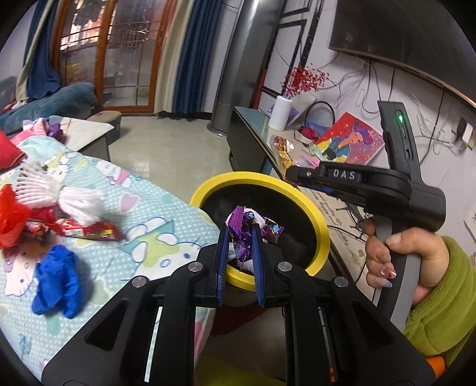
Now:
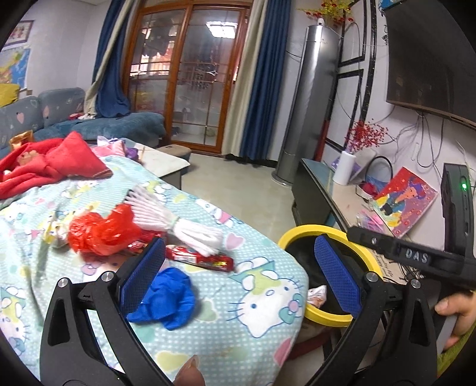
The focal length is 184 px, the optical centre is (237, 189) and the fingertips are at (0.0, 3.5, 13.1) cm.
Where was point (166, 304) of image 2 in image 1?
[51, 289]
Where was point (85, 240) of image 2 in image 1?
out of view
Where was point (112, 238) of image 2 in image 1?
[3, 225]
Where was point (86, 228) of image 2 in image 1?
out of view
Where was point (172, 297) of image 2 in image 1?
[56, 280]
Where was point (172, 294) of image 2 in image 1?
[55, 277]
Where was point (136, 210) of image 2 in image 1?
[27, 188]
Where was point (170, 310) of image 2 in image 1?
[57, 296]
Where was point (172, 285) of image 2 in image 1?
[53, 266]
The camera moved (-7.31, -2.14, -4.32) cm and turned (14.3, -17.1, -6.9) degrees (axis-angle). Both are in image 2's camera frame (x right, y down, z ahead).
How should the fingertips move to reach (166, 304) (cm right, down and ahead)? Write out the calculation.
Match in image 1: (51, 289)
Lens distortion: too large to triangulate
Depth by eye ≈ 13.8 cm
Right of the camera ≈ -6.7 cm
Down from the camera ≈ 10.8 cm
Offset = (right, down, depth) - fingertips = (-6.7, 10.8, 13.8) - (0.0, 3.5, 13.1) = (-6.7, 7.3, 0.7) cm
Between the fingers? no
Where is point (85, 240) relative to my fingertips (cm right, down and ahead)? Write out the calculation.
Match in image 1: out of view, so can't triangulate
Depth by eye ≈ 15.8 cm
Right of the camera ≈ -18.5 cm
Down from the camera ≈ 6.3 cm
Offset = (right, down, depth) - fingertips = (-18.5, 6.3, 15.8) - (0.0, 3.5, 13.1) = (-18.5, 2.8, 2.7) cm
Between the fingers? no
